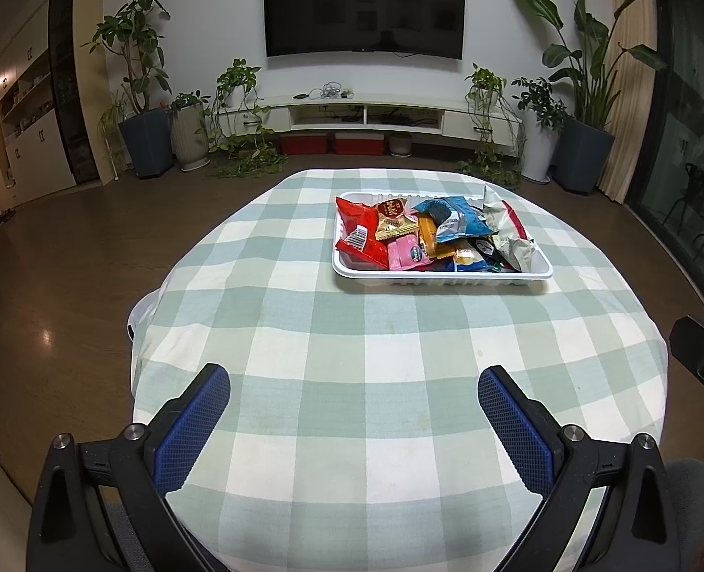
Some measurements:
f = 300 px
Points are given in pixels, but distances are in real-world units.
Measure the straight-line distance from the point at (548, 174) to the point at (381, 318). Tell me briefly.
About 2.61 m, straight-line.
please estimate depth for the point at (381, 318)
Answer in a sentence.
It's roughly 0.35 m from the lens.
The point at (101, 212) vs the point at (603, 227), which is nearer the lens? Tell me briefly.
The point at (603, 227), I think.
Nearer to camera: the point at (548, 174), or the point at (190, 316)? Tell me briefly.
The point at (190, 316), I think.
